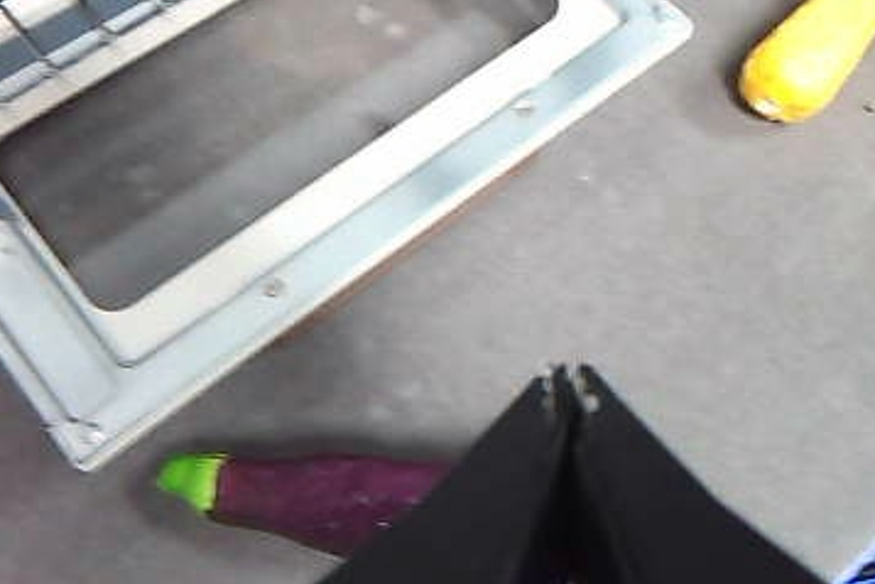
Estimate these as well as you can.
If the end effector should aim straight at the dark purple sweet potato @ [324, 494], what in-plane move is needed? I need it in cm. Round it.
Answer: 8 cm left, then 16 cm down
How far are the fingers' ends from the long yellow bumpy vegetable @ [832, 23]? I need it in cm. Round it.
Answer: 40 cm
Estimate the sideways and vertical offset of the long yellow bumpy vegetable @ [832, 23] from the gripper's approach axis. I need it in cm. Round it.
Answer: 12 cm right, then 4 cm down
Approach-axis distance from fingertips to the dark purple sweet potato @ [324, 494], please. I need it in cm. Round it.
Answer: 22 cm
